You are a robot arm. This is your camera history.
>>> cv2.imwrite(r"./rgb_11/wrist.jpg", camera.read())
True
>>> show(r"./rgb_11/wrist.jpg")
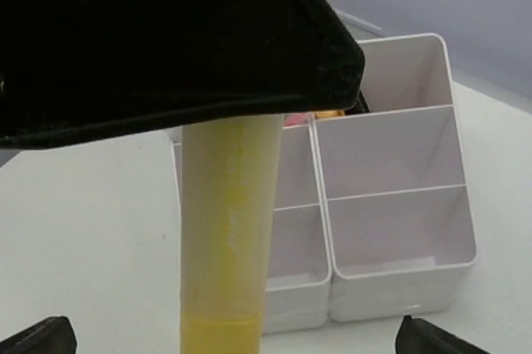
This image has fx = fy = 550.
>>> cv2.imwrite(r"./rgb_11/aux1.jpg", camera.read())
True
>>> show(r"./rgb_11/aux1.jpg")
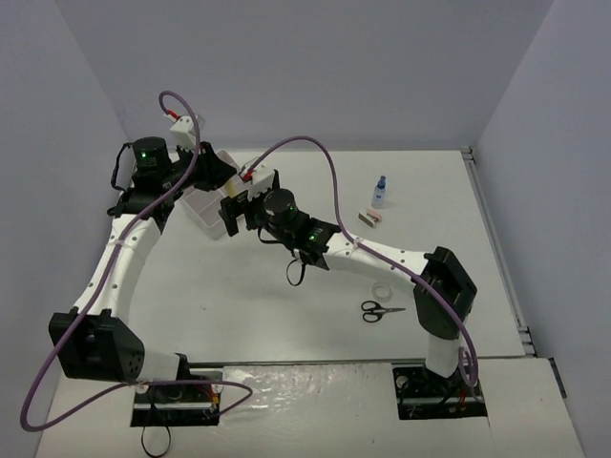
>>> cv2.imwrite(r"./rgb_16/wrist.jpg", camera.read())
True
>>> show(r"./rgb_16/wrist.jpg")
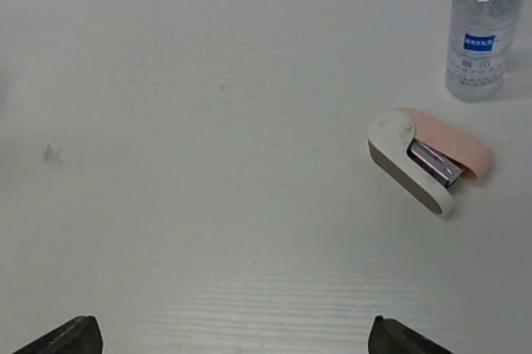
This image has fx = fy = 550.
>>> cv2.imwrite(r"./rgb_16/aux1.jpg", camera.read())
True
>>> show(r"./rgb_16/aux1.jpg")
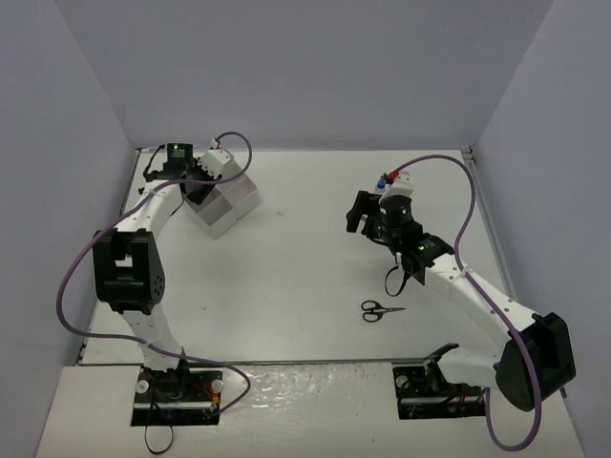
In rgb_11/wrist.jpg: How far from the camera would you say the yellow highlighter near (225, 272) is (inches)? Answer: 5.7in
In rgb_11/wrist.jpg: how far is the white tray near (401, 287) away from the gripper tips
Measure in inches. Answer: 9.5in
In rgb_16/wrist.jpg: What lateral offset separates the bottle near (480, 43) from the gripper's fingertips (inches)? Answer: right: 4.8in
